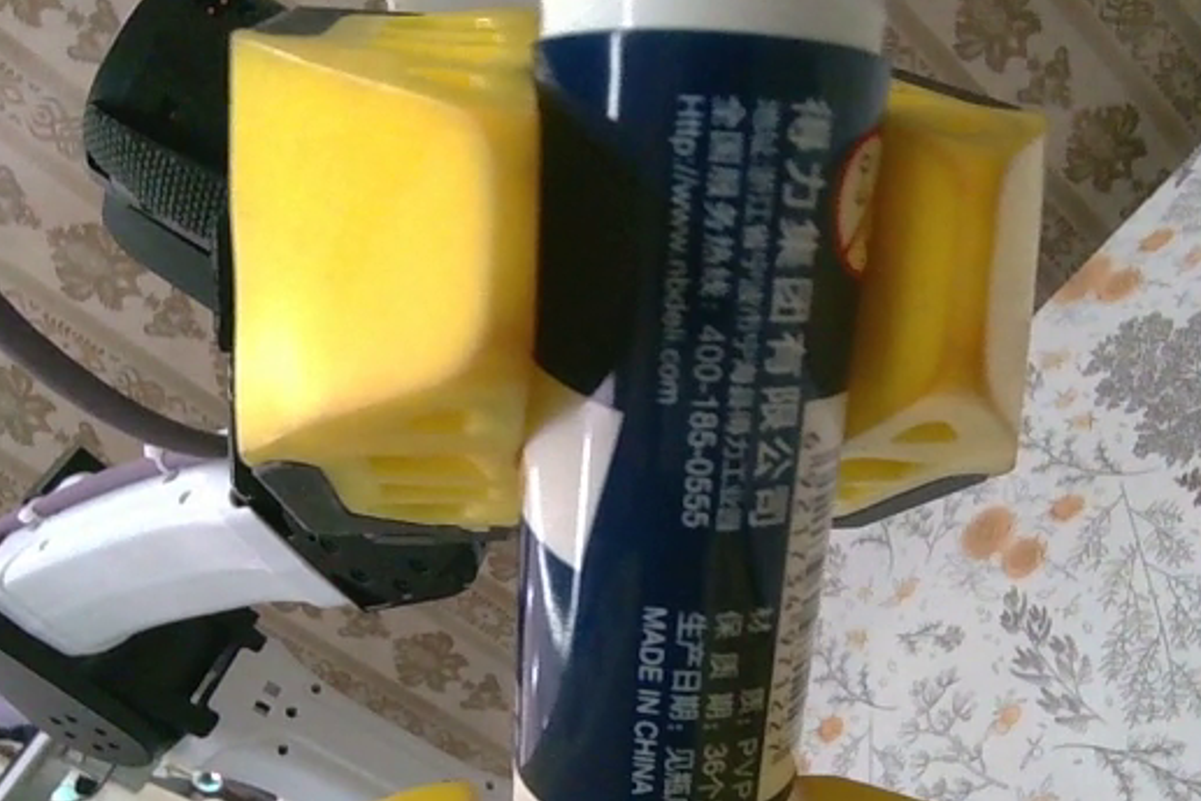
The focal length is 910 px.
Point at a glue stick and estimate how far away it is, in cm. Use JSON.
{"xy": [714, 70], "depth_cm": 5.3}
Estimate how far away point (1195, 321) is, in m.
0.548
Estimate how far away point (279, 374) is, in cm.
6.8
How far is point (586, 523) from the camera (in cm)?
6.4
